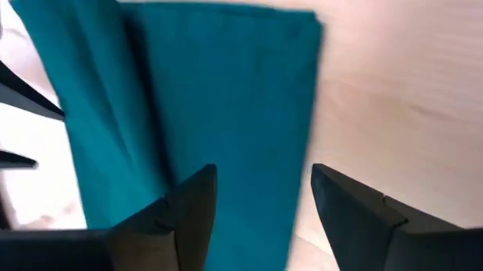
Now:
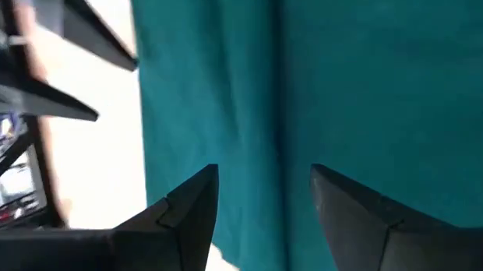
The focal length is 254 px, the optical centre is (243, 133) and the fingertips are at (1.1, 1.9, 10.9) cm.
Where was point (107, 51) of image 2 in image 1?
[33, 107]
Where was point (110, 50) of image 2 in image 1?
[36, 106]
